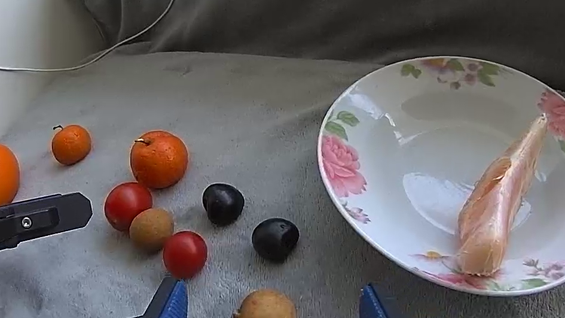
[request] If a scanner swept across the photo starting from its right edge, which would it reach first, the brown fruit seen at (265, 317) or the cherry tomato seen at (125, 200)?
[reply] the brown fruit
[request] If a scanner bar swept this photo starting at its right side, which would it pass over sooner, the brown fruit seen at (265, 317) or the cherry tomato seen at (125, 200)?
[reply] the brown fruit
[request] Turn this picture through a half turn: is the floral plate seen at (405, 144) then on the left or right of it?
[reply] left
